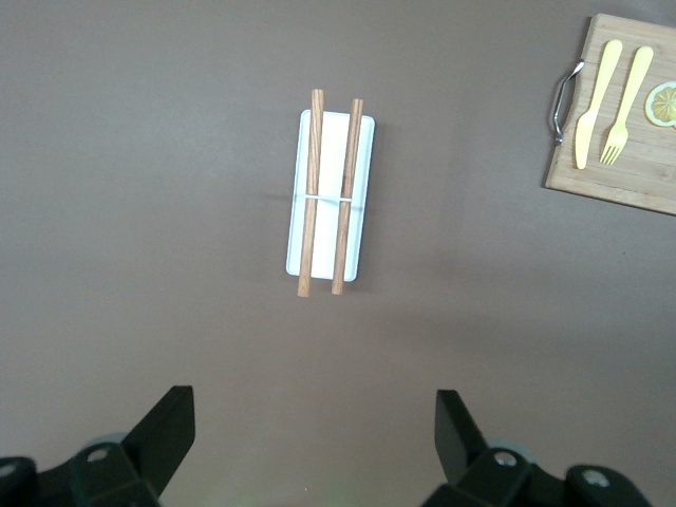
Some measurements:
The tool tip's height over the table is 46.0 centimetres.
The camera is 61.4 centimetres above the table.
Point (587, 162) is 1.6 centimetres above the table.
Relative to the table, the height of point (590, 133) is 1.9 centimetres.
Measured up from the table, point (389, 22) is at 0.0 centimetres.
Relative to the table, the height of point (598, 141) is 1.8 centimetres.
